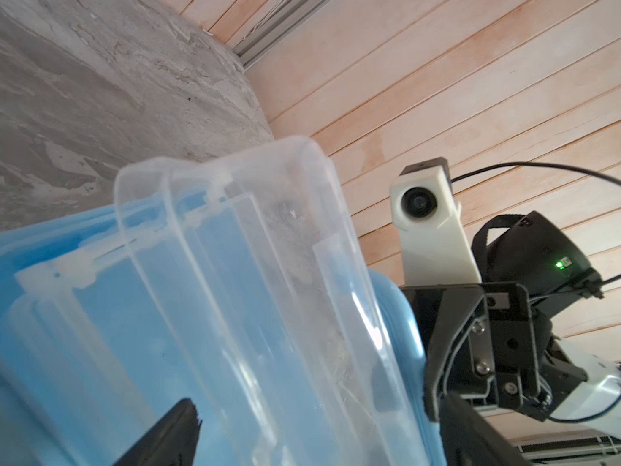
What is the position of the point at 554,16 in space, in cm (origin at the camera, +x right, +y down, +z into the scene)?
(42.0, -34.6, 49.5)

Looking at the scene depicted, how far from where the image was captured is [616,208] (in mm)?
515

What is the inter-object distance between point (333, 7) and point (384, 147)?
27.5cm

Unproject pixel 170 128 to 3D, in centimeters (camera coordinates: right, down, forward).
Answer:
(-16.1, -11.2, 33.9)

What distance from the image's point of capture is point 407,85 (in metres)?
0.580

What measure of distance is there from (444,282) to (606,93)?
22.85 inches

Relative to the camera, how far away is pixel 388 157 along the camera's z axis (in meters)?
0.617

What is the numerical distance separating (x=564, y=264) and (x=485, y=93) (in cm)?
45.5

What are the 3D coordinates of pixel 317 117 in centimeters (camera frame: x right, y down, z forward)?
(1.5, -23.7, 64.4)

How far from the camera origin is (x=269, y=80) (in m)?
0.657

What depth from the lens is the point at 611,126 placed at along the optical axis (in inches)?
19.62

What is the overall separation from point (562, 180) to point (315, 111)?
0.506 metres

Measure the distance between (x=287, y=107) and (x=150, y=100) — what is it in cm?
37.5

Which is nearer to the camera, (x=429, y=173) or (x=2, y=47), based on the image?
(x=429, y=173)

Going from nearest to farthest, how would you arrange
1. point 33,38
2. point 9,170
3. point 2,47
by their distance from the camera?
point 9,170, point 2,47, point 33,38

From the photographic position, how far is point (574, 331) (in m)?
0.566

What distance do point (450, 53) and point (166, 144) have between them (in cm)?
53.0

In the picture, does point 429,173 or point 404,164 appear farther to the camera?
point 404,164

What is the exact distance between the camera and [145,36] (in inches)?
14.39

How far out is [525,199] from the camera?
1.822 feet

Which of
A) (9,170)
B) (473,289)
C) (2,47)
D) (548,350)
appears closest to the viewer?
(473,289)

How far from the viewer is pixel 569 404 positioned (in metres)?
0.239
